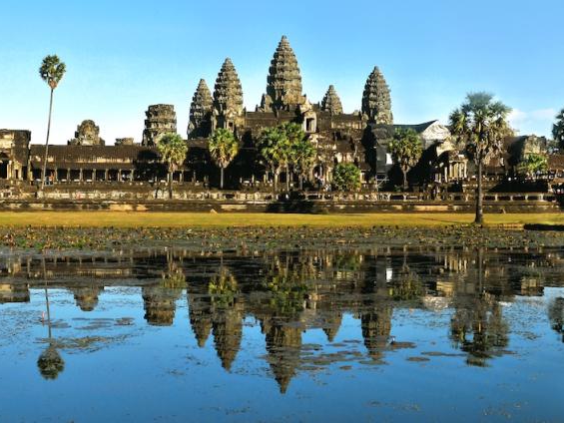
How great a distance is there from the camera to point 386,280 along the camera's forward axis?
27.4 metres

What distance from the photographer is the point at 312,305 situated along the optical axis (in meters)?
21.5

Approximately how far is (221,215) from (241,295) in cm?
5595

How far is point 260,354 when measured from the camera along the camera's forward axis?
1559 centimetres

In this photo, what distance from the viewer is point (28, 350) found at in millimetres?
16095

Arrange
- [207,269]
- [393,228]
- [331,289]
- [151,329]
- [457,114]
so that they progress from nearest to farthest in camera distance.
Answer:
[151,329] → [331,289] → [207,269] → [393,228] → [457,114]

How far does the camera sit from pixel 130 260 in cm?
3418

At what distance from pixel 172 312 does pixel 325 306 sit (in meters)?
3.61

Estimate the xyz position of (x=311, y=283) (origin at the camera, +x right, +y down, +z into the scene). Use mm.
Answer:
(867, 2094, 26206)

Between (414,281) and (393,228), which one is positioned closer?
(414,281)

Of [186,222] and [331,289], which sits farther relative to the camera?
[186,222]

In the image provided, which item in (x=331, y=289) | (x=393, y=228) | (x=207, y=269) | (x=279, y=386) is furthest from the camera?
(x=393, y=228)

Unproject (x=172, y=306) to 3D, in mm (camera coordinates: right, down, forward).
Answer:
(-2592, 2252, 21474)

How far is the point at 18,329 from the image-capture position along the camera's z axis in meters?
18.3

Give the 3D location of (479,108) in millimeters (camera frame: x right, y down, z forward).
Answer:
(15495, -8100, 70715)

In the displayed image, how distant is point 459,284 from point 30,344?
13746mm

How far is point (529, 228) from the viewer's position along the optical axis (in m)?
63.6

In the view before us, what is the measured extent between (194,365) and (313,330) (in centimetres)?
377

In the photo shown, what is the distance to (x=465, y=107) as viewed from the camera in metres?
71.5

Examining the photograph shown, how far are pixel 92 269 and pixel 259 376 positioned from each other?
58.0 feet

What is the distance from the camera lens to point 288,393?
12900 millimetres

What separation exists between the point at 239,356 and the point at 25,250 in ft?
83.2

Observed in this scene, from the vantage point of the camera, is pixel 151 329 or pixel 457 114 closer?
pixel 151 329
